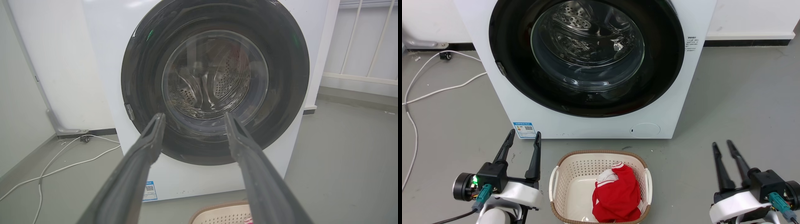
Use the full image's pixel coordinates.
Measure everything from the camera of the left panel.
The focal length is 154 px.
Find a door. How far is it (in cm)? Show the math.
Pixel: (140, 77)
Endpoints: (121, 83), (307, 83)
Size in pixels = 307 - 121 = 186 px
Physical size ≈ 48.3 cm
Distance = focal length × physical size / size in pixels = 154 × 48.3 / 186 = 40.0 cm
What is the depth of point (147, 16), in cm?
32.8
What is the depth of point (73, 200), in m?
0.655
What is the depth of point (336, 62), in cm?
146.5
